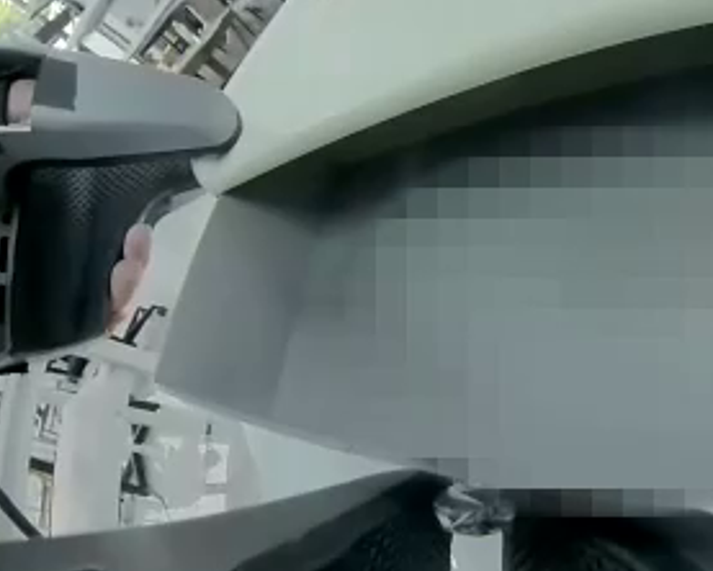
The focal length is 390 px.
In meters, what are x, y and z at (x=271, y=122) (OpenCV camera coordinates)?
(-0.034, -0.060, 0.143)

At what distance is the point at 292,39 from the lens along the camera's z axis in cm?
18.2

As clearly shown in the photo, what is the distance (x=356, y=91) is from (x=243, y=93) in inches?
3.56

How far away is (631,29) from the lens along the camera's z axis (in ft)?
0.176

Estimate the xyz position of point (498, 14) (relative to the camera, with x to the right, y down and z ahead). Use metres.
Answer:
(0.031, -0.068, 0.079)

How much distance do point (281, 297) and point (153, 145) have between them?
0.255ft

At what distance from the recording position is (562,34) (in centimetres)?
6.3

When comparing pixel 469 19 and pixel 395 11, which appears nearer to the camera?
pixel 469 19

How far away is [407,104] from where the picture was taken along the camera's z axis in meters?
0.096

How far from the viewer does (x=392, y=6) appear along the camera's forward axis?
0.125 m

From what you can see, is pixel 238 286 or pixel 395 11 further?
pixel 238 286

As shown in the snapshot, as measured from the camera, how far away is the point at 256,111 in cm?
16.1

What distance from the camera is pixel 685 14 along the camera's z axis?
0.045 metres

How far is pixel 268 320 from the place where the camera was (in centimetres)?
17.1

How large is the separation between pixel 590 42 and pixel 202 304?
161 mm

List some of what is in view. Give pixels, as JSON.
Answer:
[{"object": "small metal knob", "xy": [467, 510]}]
